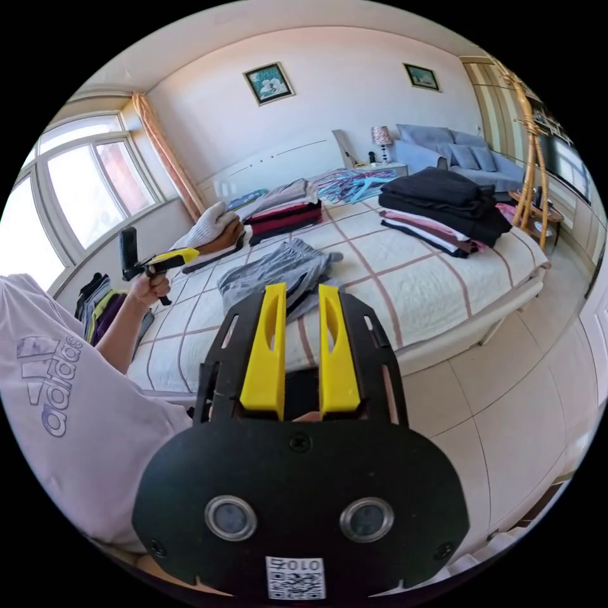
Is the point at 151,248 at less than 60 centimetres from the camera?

No

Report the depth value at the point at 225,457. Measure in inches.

1.5 inches or so.

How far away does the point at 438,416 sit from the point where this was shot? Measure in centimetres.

Its depth is about 51.3 centimetres.

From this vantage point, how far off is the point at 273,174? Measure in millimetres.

Depth: 1648 millimetres.

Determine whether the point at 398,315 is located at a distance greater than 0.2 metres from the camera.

Yes

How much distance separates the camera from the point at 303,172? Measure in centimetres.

About 164.3 centimetres from the camera.

